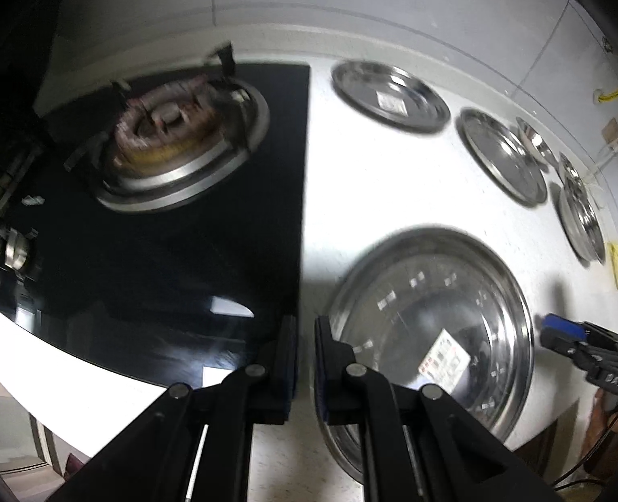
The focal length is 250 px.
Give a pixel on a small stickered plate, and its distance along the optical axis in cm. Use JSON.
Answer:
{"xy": [390, 96], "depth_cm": 25.4}

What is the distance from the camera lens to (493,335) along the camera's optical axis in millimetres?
152

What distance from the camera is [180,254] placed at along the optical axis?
0.144 meters

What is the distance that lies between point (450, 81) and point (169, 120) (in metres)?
0.414

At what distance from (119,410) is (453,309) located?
24.6cm

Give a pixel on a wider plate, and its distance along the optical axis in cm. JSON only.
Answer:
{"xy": [503, 159], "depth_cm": 25.0}

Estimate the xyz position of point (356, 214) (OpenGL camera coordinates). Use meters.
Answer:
(0.034, 0.026, -0.174)

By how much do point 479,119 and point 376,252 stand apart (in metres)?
0.320

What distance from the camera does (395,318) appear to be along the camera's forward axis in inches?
5.88

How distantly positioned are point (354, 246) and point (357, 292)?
0.109 ft

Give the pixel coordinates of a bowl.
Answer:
(536, 141)

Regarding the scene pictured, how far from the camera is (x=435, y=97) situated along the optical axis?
26.1cm

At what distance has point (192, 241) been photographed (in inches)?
5.83

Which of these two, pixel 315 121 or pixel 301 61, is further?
pixel 301 61

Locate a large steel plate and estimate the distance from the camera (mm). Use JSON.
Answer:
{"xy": [431, 309], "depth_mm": 156}

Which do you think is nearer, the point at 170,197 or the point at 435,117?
the point at 170,197

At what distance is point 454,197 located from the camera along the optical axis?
19.7 cm

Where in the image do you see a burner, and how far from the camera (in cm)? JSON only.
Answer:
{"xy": [180, 147], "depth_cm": 15.6}

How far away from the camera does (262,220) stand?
0.160 meters

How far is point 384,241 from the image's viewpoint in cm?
15.9

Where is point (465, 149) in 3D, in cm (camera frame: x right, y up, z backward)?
(18.7, 12.2, -23.5)
